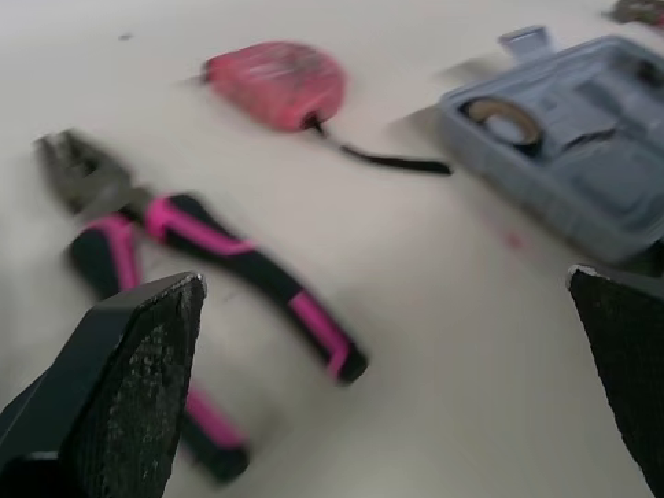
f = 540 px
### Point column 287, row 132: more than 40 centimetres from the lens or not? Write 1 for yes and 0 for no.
0

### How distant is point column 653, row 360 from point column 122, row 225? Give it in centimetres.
15.1 centimetres

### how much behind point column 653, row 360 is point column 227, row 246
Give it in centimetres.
10.3 centimetres

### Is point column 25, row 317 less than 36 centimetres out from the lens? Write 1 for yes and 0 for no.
1

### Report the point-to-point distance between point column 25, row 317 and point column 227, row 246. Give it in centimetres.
6.2 centimetres

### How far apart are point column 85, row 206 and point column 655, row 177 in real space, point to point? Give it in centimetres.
26.0 centimetres

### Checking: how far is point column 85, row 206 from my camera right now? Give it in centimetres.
18.5 centimetres

